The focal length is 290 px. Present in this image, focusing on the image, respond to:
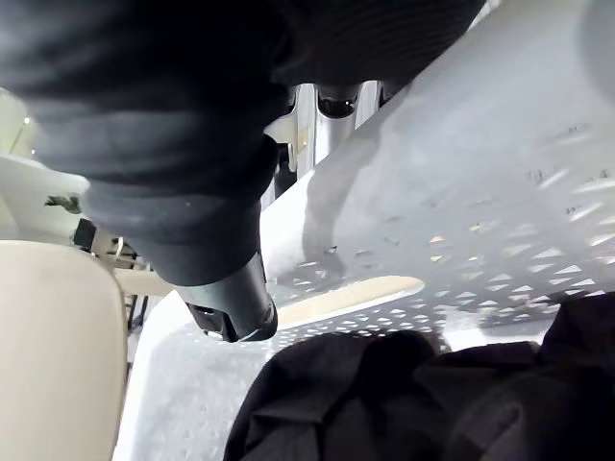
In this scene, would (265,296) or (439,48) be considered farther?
(265,296)

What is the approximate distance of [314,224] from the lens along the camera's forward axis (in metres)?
0.085

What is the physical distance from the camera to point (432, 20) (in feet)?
0.175

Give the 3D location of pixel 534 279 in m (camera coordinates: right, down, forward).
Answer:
(0.081, 0.013, 0.100)

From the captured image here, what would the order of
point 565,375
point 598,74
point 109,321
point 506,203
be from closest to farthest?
1. point 598,74
2. point 506,203
3. point 565,375
4. point 109,321

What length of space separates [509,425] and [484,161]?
80 millimetres

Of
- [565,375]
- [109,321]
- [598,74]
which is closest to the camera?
[598,74]

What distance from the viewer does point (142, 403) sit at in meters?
0.176

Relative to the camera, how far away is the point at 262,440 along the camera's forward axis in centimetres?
15.9

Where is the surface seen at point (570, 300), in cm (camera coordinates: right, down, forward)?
(10.4, 2.3, 11.1)

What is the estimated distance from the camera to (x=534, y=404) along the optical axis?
3.33 inches

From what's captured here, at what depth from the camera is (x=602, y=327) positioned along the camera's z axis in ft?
0.299

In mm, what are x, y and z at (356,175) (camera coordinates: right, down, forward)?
(14, -16, 72)

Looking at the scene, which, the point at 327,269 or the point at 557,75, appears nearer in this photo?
the point at 557,75

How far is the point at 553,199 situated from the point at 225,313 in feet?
0.280

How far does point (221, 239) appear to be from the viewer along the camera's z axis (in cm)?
6.0

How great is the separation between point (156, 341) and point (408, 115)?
181 mm

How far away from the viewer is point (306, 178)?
84mm

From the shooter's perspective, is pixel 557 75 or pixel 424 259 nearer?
pixel 557 75

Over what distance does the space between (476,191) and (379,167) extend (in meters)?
0.022

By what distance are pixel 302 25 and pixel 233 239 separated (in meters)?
0.040

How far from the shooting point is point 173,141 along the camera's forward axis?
0.148ft
